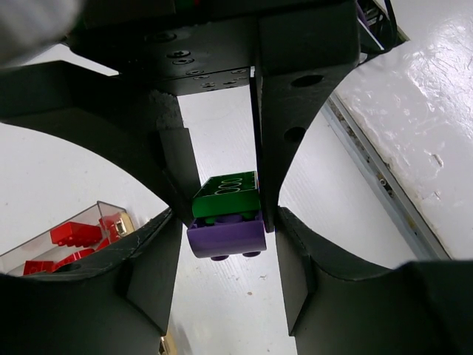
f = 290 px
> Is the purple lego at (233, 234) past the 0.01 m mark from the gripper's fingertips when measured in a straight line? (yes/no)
Yes.
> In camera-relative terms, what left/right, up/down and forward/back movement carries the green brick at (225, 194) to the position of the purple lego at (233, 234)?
Right: 0.004 m, down: 0.017 m and back: 0.011 m.
